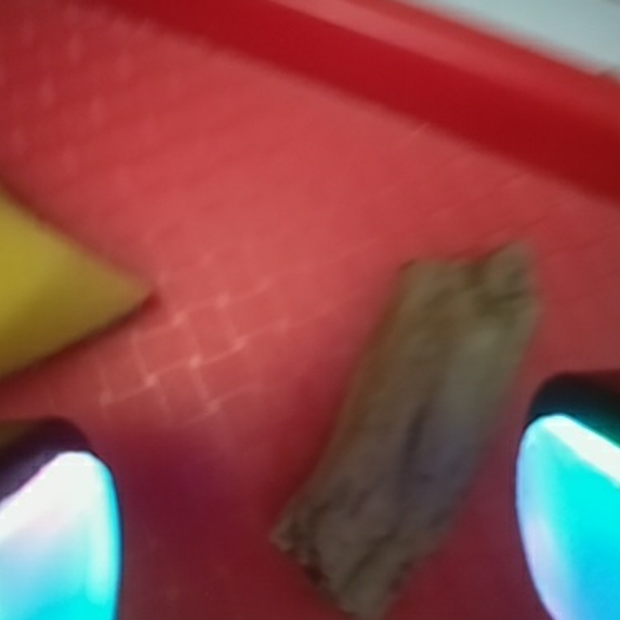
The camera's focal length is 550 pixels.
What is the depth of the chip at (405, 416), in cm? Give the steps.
Actual size ≈ 2.4 cm
Endpoints: (349, 388), (486, 457)
Size in the image = √((486 - 349)² + (457 - 388)²) = 153 px
Distance from the camera = focal length × actual size / size in the image = 550 × 2.4 / 153 = 8.6 cm
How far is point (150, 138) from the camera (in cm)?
10.8
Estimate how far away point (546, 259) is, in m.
0.106
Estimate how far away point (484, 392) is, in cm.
8.4
